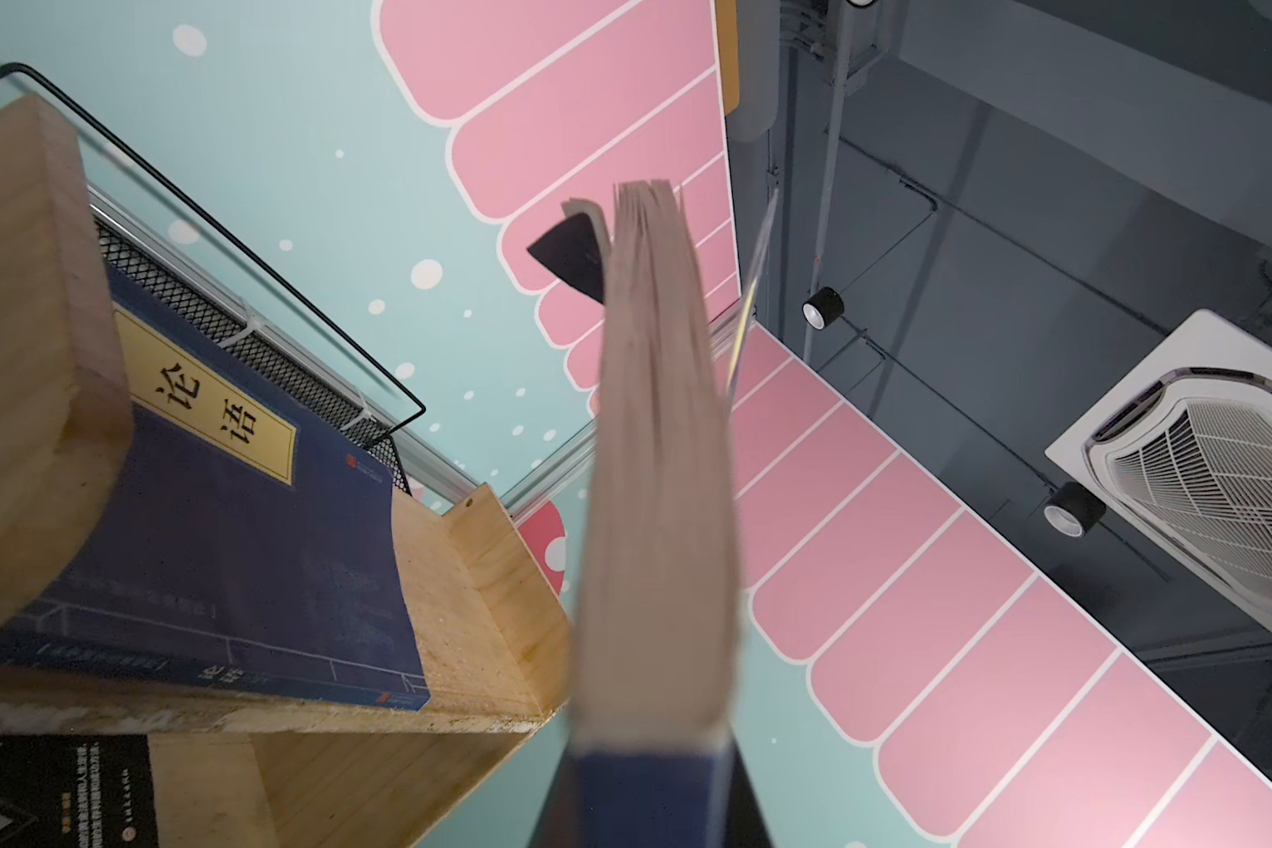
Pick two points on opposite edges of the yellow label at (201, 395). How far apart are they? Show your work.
Real size ≈ 2.5 cm
Opposite edges: (181, 426), (217, 374)
Size in the image = sqrt((217 - 181)^2 + (426 - 374)^2) = 63 px
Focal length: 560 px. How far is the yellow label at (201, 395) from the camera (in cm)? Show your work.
Distance = focal length * real size / size in the image = 560 * 2.5 / 63 = 22.2 cm
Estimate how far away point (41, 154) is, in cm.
18.4
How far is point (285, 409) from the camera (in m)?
0.27
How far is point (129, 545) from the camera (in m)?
0.17
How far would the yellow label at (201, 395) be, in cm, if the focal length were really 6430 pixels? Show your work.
Distance = focal length * real size / size in the image = 6430 * 2.5 / 63 = 255.2 cm
